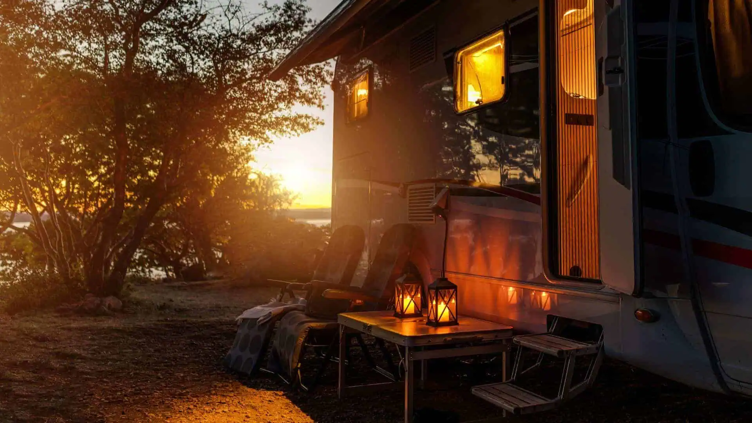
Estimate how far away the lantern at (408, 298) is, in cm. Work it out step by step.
Edge pixels: (409, 273), (408, 317)
Actual span ≈ 30.2 cm
Apparent span = √((409 − 408)² + (317 − 273)²) = 44 px
Focal length ≈ 630 px
Distance from the camera = focal length × actual span ÷ apparent span = 630 × 30.2 ÷ 44 = 432.4 cm
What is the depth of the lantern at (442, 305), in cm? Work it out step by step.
Edge pixels: (442, 277), (442, 325)
Actual span ≈ 30.0 cm
Apparent span = 325 − 277 = 48 px
Distance from the camera = focal length × actual span ÷ apparent span = 630 × 30.0 ÷ 48 = 393.8 cm
